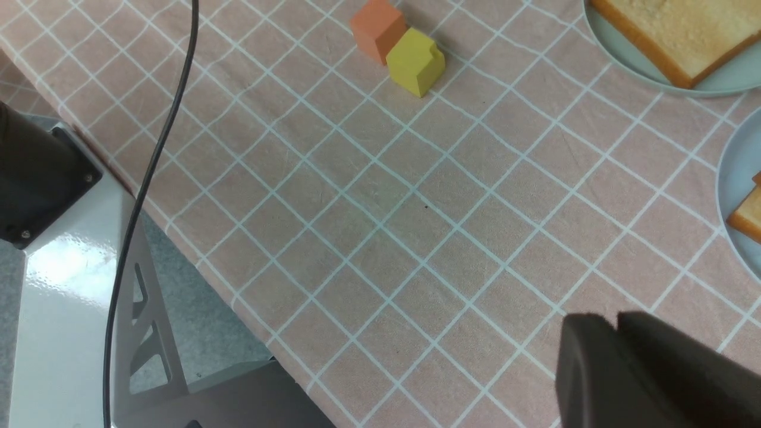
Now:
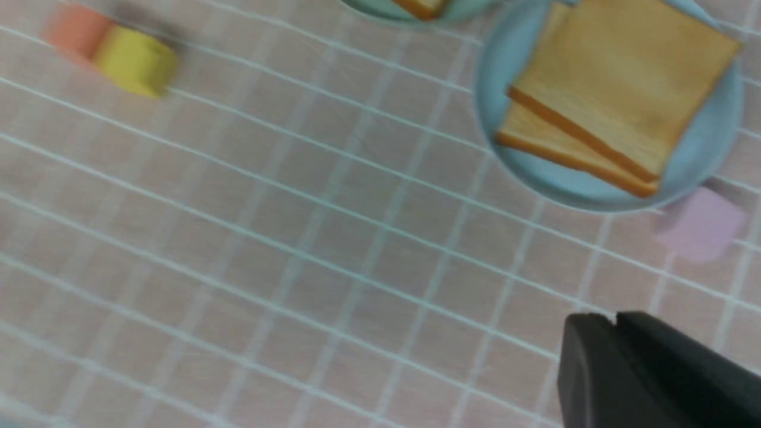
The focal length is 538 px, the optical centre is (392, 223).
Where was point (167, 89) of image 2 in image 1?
[429, 91]
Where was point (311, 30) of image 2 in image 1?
[570, 72]
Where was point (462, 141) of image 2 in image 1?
[692, 212]
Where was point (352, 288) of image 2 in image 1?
[542, 312]
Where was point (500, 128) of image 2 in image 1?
[737, 211]
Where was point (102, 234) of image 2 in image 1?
[341, 193]
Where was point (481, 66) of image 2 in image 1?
[734, 147]
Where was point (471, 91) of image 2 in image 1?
[715, 169]
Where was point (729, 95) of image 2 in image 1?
out of view
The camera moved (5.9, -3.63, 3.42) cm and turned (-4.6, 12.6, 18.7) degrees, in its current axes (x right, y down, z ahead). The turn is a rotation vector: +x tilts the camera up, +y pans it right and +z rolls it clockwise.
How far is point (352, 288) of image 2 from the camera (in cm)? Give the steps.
Match in image 1: (542, 312)
Lens distortion: small
Without the rotation = (542, 312) rotated by (4.6, -12.6, -18.7) degrees = (434, 235)
Parallax in x = 434 - 352 = 82 px
Pixels from centre = 434 - 392 = 42 px
Depth = (focal length * move right - pixels from centre * move ahead) / parallax = (538 * 5.9 - 42 * 3.42) / 82 = (3174.2 - 143.64) / 82 = 3030.56 / 82 = 37.0 cm
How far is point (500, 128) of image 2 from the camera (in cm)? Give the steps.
Match in image 1: (737, 211)
Lens distortion: small
Without the rotation = (737, 211) rotated by (4.6, -12.6, -18.7) degrees = (567, 89)
Parallax in x = 567 - 500 = 67 px
Pixels from centre = 567 - 392 = 175 px
Depth = (focal length * move right - pixels from centre * move ahead) / parallax = (538 * 5.9 - 175 * 3.42) / 67 = (3174.2 - 598.5) / 67 = 2575.7 / 67 = 38.4 cm
